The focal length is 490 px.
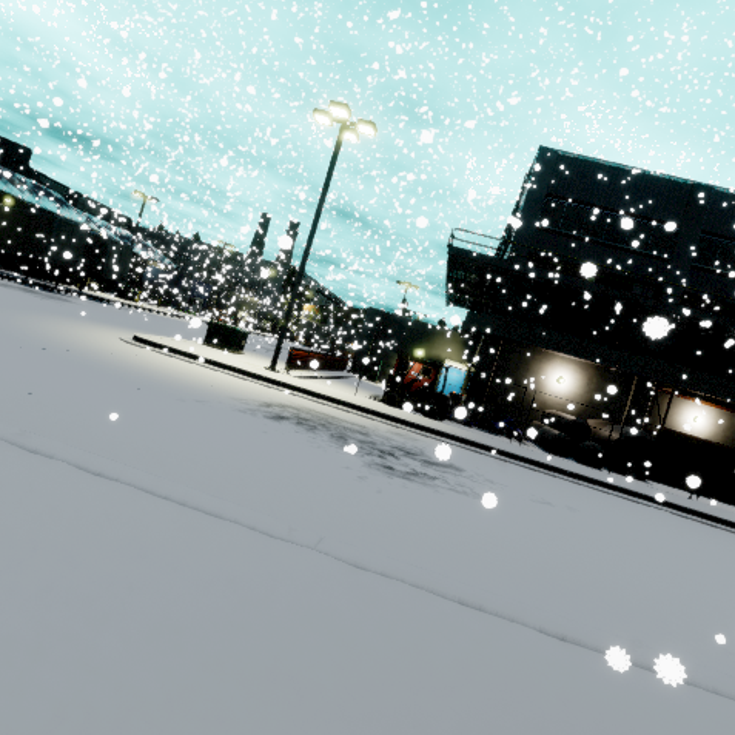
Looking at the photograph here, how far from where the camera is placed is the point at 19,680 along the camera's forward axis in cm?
206

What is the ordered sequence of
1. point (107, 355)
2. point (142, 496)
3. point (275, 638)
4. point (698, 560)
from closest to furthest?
point (275, 638)
point (142, 496)
point (698, 560)
point (107, 355)

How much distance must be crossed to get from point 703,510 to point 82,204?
71.2m

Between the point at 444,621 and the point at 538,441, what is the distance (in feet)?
65.2

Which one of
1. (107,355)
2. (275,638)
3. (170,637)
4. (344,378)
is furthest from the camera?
(344,378)

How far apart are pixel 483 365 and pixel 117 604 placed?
2471 centimetres

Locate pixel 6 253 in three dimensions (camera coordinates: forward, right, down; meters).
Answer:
(30.33, -21.63, -6.88)

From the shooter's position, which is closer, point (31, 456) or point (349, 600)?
point (349, 600)

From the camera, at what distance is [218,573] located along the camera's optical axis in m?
3.31

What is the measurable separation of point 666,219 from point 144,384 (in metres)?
26.2

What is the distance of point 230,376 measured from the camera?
51.7 ft

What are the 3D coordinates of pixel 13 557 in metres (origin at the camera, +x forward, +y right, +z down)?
(2.85, -1.98, 1.06)

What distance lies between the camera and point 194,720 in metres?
2.09

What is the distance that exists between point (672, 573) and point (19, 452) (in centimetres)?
875

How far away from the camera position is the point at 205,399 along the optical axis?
1075 centimetres

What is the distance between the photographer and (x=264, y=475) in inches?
260

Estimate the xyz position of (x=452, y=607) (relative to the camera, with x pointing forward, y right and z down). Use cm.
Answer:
(372, 65, 181)

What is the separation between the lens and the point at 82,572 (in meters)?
2.89

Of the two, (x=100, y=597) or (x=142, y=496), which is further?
(x=142, y=496)

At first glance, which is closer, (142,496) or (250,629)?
(250,629)

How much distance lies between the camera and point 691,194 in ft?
81.0

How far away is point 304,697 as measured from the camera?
239cm

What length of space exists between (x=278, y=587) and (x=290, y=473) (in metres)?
3.72
